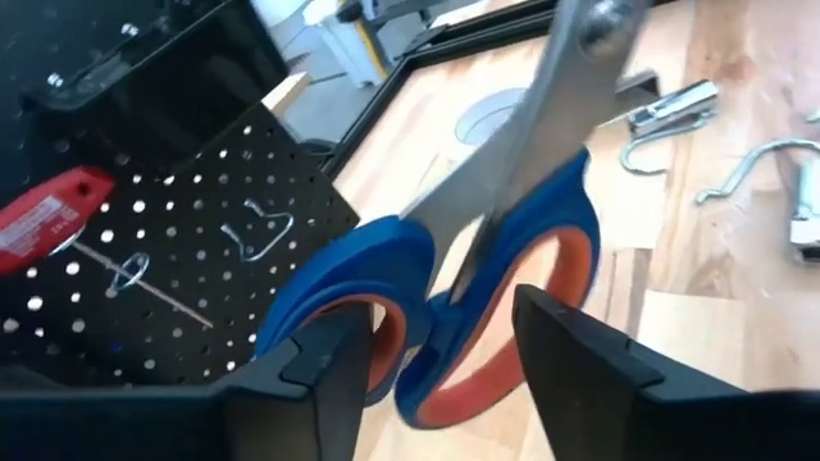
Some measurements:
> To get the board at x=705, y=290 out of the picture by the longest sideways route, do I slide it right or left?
left
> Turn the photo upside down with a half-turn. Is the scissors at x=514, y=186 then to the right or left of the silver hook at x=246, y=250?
left
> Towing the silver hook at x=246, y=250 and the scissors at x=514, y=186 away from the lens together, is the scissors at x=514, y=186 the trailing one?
yes
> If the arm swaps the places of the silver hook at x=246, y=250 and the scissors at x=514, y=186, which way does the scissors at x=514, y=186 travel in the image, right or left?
left
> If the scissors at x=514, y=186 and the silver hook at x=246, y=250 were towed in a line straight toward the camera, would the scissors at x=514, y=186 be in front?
yes
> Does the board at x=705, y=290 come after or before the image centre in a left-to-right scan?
after
